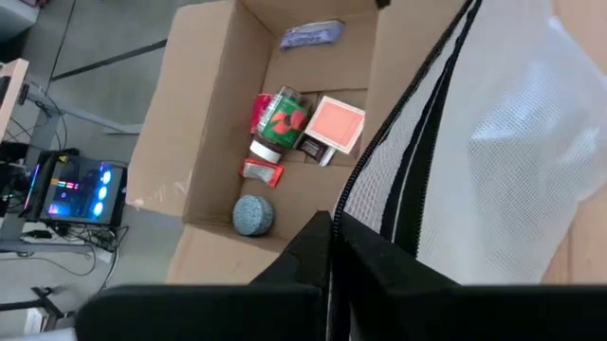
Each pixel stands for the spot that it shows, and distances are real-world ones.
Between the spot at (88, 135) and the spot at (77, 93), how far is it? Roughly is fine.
0.9 m.

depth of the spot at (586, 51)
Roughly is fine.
0.3 m.

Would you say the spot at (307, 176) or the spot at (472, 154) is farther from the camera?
The spot at (307, 176).

